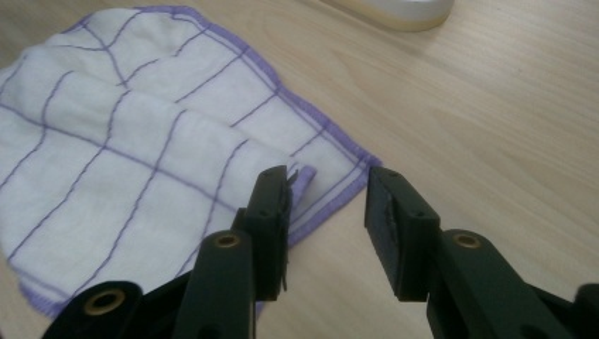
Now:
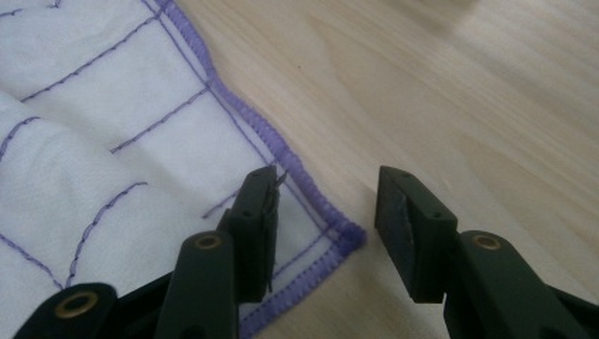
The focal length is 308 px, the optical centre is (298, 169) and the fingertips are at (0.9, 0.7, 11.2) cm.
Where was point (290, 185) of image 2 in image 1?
[333, 141]
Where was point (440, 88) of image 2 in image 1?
[418, 84]
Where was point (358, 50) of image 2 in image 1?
[365, 67]
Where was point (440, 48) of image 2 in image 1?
[416, 62]
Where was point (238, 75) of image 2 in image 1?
[293, 86]
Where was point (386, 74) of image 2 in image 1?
[384, 79]
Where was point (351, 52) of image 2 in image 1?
[361, 69]
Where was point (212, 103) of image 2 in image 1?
[280, 102]
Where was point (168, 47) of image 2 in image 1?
[249, 73]
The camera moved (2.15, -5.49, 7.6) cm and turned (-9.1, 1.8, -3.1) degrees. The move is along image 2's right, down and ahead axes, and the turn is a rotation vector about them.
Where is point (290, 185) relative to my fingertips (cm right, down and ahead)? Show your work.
Match in image 1: (333, 141)
Lens distortion: small
Without the rotation = (333, 141) rotated by (9.1, -1.8, 3.1) degrees = (327, 92)
Parallax in y = 92 − 185 = -93 px
Pixels from centre = 92 − 169 = -77 px
Depth = (focal length × move down − pixels from centre × move ahead) / parallax = (308 × (-5.49) − (-77) × 7.6) / (-93) = (-1690.92 − (-585.2)) / (-93) = -1105.72 / (-93) = 11.9 cm
Right of the camera = (x − centre x) × depth / focal length = (290 − 298) × 11.9 / 308 = -0.3 cm
Down from the camera = (y − centre y) × depth / focal length = (185 − 169) × 11.9 / 308 = 0.6 cm
Offset = (right, down, depth) − fingertips = (-0.3, 0.6, 11.9) − (0.9, 0.7, 11.2) = (-1.2, -0.1, 0.7) cm
If I closed now, would that point be between the fingertips? maybe
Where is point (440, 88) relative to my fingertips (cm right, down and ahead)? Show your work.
Match in image 1: (418, 84)
Lens distortion: small
Without the rotation = (418, 84) rotated by (9.1, -1.8, 3.1) degrees = (419, 37)
Parallax in y = 37 − 88 = -51 px
Pixels from centre = 37 − 169 = -132 px
Depth = (focal length × move down − pixels from centre × move ahead) / parallax = (308 × (-5.49) − (-132) × 7.6) / (-51) = (-1690.92 − (-1003.2)) / (-51) = -687.72 / (-51) = 13.5 cm
Right of the camera = (x − centre x) × depth / focal length = (440 − 298) × 13.5 / 308 = 6.2 cm
Down from the camera = (y − centre y) × depth / focal length = (88 − 169) × 13.5 / 308 = -3.6 cm
Offset = (right, down, depth) − fingertips = (6.2, -3.6, 13.5) − (0.9, 0.7, 11.2) = (5.3, -4.3, 2.3) cm
If I closed now, would that point be between the fingertips? no
